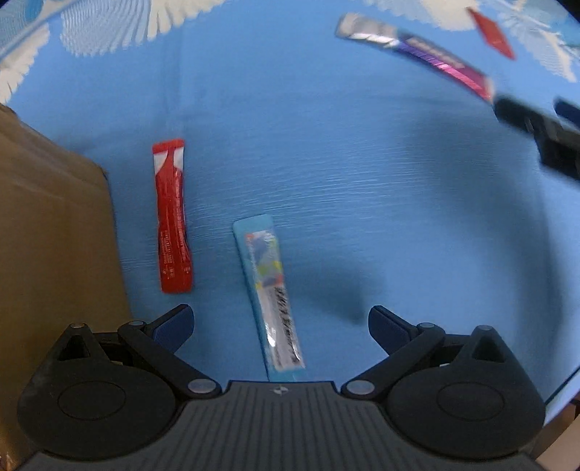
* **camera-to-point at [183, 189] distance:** 16 cm
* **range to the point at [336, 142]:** 16 cm
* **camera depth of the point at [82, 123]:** 17 cm
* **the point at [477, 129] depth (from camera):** 17 cm
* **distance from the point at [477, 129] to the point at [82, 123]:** 33 cm
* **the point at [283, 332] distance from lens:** 15 cm
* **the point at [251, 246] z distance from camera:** 16 cm
